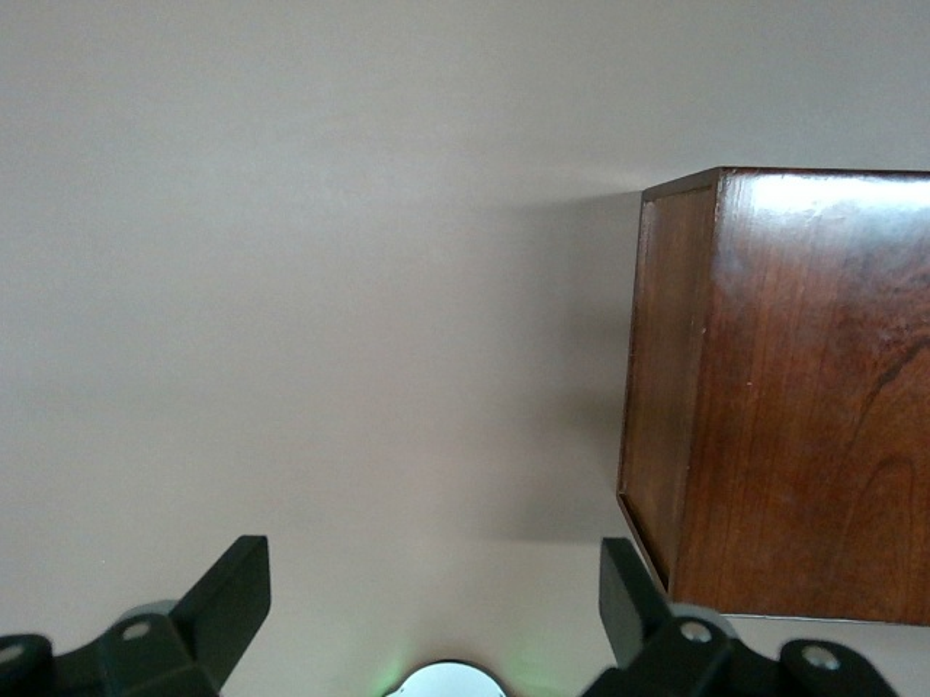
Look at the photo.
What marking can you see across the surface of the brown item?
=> Dark wood grain lines
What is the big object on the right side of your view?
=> It is a wooden cabinet or box against the wall.
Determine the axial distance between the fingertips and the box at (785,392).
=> 247 mm
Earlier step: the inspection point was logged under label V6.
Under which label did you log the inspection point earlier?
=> Label V6
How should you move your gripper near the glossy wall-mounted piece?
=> Move slowly and keep the jaws clear of its polished surface so you don't scratch it.
